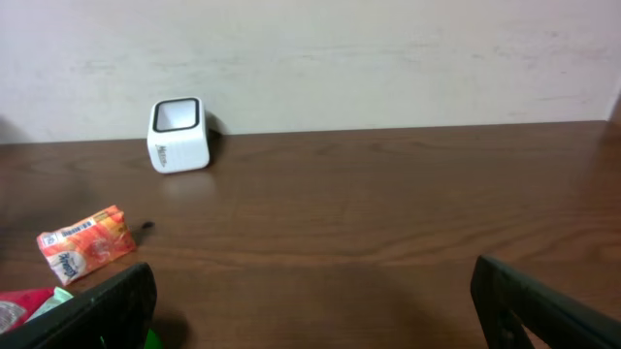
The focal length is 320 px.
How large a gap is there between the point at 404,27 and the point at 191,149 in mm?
387

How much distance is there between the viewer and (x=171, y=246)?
1.152 feet

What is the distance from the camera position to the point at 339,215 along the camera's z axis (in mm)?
381

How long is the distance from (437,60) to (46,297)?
0.595m

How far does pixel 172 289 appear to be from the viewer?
0.984ft

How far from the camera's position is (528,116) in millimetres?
572

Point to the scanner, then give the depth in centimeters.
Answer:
(179, 134), 47.3 centimeters

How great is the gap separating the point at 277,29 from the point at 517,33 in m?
0.386

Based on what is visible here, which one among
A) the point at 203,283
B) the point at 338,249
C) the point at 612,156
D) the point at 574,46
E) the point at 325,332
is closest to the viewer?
the point at 325,332

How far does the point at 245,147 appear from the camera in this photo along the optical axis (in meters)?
0.559

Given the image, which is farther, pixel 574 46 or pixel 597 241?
pixel 574 46

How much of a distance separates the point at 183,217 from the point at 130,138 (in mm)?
329

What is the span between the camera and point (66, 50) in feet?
1.779

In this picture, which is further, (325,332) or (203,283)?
(203,283)

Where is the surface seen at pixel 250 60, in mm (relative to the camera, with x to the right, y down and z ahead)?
(-98, -193, 539)

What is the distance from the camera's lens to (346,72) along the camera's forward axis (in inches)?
21.38

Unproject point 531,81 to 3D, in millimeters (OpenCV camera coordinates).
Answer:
(387, -158, 540)

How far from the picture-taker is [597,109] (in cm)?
56.0
